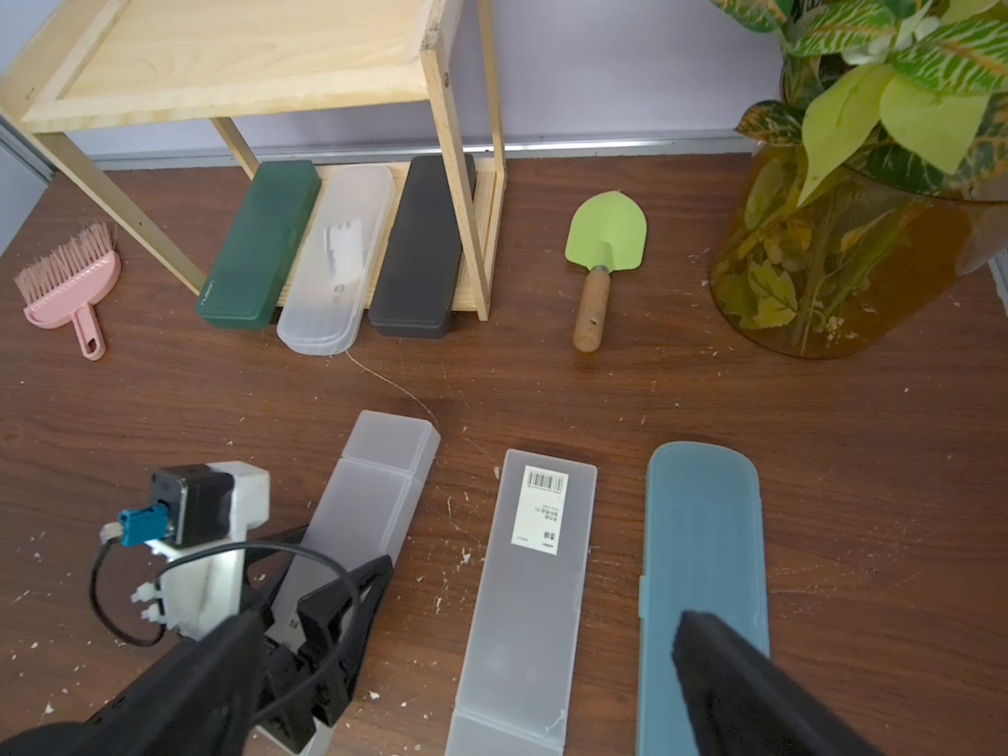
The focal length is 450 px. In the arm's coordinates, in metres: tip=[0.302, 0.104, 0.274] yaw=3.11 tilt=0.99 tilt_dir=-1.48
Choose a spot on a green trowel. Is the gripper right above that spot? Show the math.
Green trowel: at (604, 237)
Where the gripper would land: (517, 652)
Gap right in the image ≈ 0.107 m
Gap up in the image ≈ 0.342 m
Image right, in the arm's axes = (cos(yaw), sin(yaw)) = (cos(3.11), sin(3.11)) = (-1.000, 0.032)
Image up, in the arm's axes = (-sin(yaw), cos(yaw)) = (-0.032, -1.000)
Move = gap right × image right + gap up × image up = 0.107 × (-1.000, 0.032) + 0.342 × (-0.032, -1.000) = (-0.118, -0.339) m
New position = tip + move = (0.302, 0.104) + (-0.118, -0.339) = (0.184, -0.235) m
Distance to move = √((-0.118)² + (-0.339)²) = 0.359 m
Lined up (within 0.02 m)? 0.359 ≥ 0.02, so no
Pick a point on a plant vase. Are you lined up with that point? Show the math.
Plant vase: at (828, 264)
Where the gripper would land: (517, 652)
Gap right in the image ≈ 0.227 m
Gap up in the image ≈ 0.218 m
Image right, in the arm's axes = (cos(yaw), sin(yaw)) = (cos(3.11), sin(3.11)) = (-1.000, 0.032)
Image up, in the arm's axes = (-sin(yaw), cos(yaw)) = (-0.032, -1.000)
Move = gap right × image right + gap up × image up = 0.227 × (-1.000, 0.032) + 0.218 × (-0.032, -1.000) = (-0.234, -0.211) m
New position = tip + move = (0.302, 0.104) + (-0.234, -0.211) = (0.068, -0.107) m
Distance to move = √((-0.234)² + (-0.211)²) = 0.315 m
Lined up (within 0.02 m)? 0.315 ≥ 0.02, so no
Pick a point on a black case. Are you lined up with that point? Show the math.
Black case: at (425, 242)
Where the gripper would land: (517, 652)
Gap right in the image ≈ -0.068 m
Gap up in the image ≈ 0.328 m
Image right, in the arm's axes = (cos(yaw), sin(yaw)) = (cos(3.11), sin(3.11)) = (-1.000, 0.032)
Image up, in the arm's axes = (-sin(yaw), cos(yaw)) = (-0.032, -1.000)
Move = gap right × image right + gap up × image up = -0.068 × (-1.000, 0.032) + 0.328 × (-0.032, -1.000) = (0.058, -0.330) m
New position = tip + move = (0.302, 0.104) + (0.058, -0.330) = (0.360, -0.226) m
Distance to move = √(0.058² + (-0.330)²) = 0.335 m
Lined up (within 0.02 m)? 0.335 ≥ 0.02, so no
